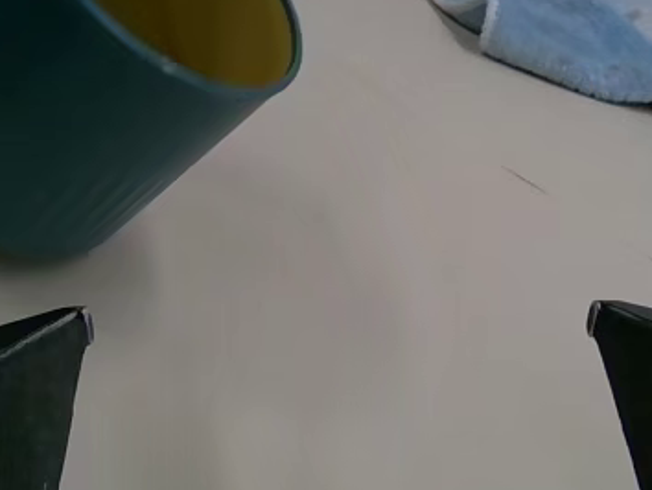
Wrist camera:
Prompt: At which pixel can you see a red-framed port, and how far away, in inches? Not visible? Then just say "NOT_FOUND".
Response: NOT_FOUND

Prompt: Locate a mug and estimate the distance from the camera (inches). Not visible? Then just say "NOT_FOUND".
Response: (94, 50), 6.0 inches

Prompt: What's the range from the camera to the point at (647, 349)? Use inches.
Response: 3.5

